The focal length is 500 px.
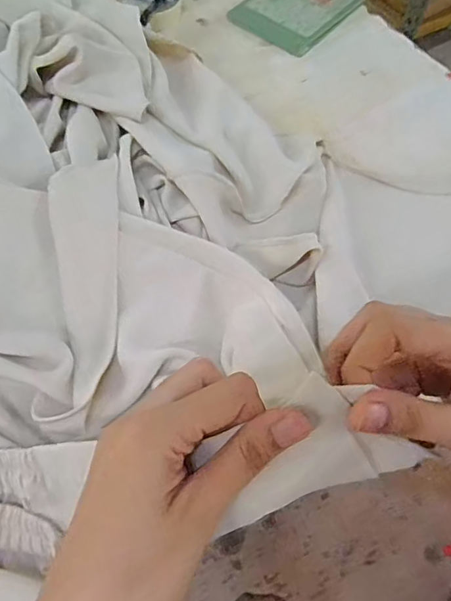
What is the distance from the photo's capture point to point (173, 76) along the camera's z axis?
525 millimetres

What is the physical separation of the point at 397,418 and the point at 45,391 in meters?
0.254

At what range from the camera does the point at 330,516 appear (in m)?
0.343

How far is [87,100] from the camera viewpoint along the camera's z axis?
1.514 ft

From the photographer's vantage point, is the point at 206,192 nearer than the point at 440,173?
Yes

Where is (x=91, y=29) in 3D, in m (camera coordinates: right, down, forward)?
(-0.140, -0.286, 0.525)

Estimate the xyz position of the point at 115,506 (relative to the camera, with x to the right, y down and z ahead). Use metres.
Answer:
(-0.039, 0.074, 0.182)

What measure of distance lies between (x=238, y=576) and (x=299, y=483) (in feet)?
0.532

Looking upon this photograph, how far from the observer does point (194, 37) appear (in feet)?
1.895

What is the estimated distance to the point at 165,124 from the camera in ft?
1.551

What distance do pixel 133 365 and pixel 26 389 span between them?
0.076 metres

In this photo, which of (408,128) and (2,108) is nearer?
(2,108)

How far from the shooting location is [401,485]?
0.355 meters

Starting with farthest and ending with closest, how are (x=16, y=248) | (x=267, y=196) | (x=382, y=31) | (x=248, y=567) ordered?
1. (x=382, y=31)
2. (x=267, y=196)
3. (x=16, y=248)
4. (x=248, y=567)

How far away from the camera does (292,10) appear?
583 millimetres

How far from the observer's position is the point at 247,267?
1.254 ft

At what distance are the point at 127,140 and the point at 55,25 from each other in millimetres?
214

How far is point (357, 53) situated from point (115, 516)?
556mm

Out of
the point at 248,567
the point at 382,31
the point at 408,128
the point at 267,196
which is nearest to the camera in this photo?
the point at 248,567

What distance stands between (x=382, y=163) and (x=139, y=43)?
0.282m

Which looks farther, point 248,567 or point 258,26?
point 258,26

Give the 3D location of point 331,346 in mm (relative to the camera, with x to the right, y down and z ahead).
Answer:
(49, 21, 229)

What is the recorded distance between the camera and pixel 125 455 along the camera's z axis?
18.8cm
